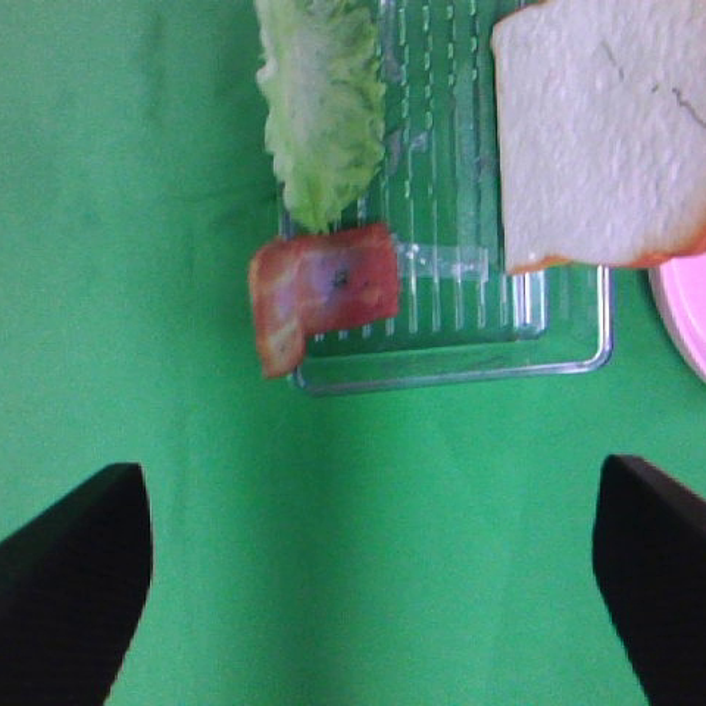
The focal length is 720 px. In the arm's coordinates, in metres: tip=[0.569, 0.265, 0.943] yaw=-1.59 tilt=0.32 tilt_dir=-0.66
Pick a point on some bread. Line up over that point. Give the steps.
Bread: at (640, 103)
Going straight down, the gripper lands at: (290, 371)
Gap right in the image ≈ 0.113 m
Gap up in the image ≈ 0.092 m
Image right, in the arm's axes = (cos(yaw), sin(yaw)) = (cos(-1.59), sin(-1.59)) = (-0.019, -1.000)
Image up, in the arm's axes = (-sin(yaw), cos(yaw)) = (1.000, -0.019)
Move = gap right × image right + gap up × image up = 0.113 × (-0.019, -1.000) + 0.092 × (1.000, -0.019) = (0.090, -0.115) m
New position = tip + move = (0.569, 0.265) + (0.090, -0.115) = (0.659, 0.150) m
Length of the move = √(0.090² + (-0.115)²) = 0.146 m
Lined up before moving (within 0.02 m)? 0.146 ≥ 0.02, so no
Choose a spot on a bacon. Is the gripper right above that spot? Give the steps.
Bacon: at (312, 283)
Going straight down, the gripper lands at: (290, 371)
Gap right in the image ≈ 0.016 m
Gap up in the image ≈ 0.026 m
Image right, in the arm's axes = (cos(yaw), sin(yaw)) = (cos(-1.59), sin(-1.59)) = (-0.019, -1.000)
Image up, in the arm's axes = (-sin(yaw), cos(yaw)) = (1.000, -0.019)
Move = gap right × image right + gap up × image up = 0.016 × (-0.019, -1.000) + 0.026 × (1.000, -0.019) = (0.026, -0.016) m
New position = tip + move = (0.569, 0.265) + (0.026, -0.016) = (0.595, 0.249) m
Length of the move = √(0.026² + (-0.016)²) = 0.031 m
Lined up (within 0.02 m)? 0.031 ≥ 0.02, so no
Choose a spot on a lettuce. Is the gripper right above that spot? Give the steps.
Lettuce: at (319, 81)
Going straight down, the gripper lands at: (290, 371)
Gap right in the image ≈ 0.020 m
Gap up in the image ≈ 0.112 m
Image right, in the arm's axes = (cos(yaw), sin(yaw)) = (cos(-1.59), sin(-1.59)) = (-0.019, -1.000)
Image up, in the arm's axes = (-sin(yaw), cos(yaw)) = (1.000, -0.019)
Move = gap right × image right + gap up × image up = 0.020 × (-0.019, -1.000) + 0.112 × (1.000, -0.019) = (0.112, -0.022) m
New position = tip + move = (0.569, 0.265) + (0.112, -0.022) = (0.681, 0.243) m
Length of the move = √(0.112² + (-0.022)²) = 0.114 m
Lined up (within 0.02 m)? 0.114 ≥ 0.02, so no
